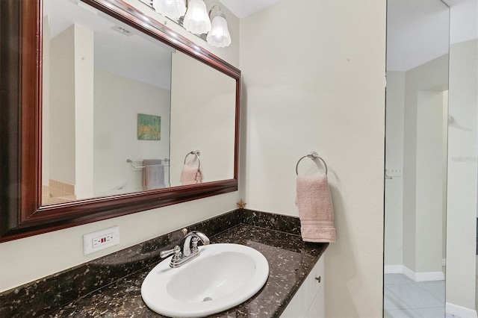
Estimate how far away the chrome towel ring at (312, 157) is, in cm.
136.1
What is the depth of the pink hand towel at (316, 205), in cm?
126.6
